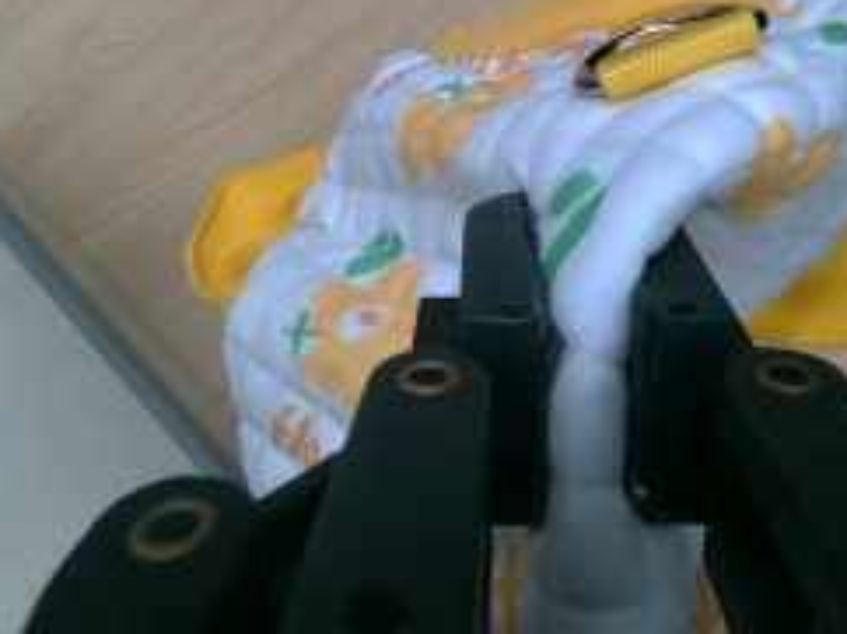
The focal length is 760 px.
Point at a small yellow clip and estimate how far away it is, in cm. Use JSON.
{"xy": [691, 40], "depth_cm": 10.0}
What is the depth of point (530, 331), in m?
0.078
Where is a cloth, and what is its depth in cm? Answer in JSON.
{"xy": [747, 155], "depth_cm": 9.2}
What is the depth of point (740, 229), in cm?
11.7
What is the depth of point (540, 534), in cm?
8.5
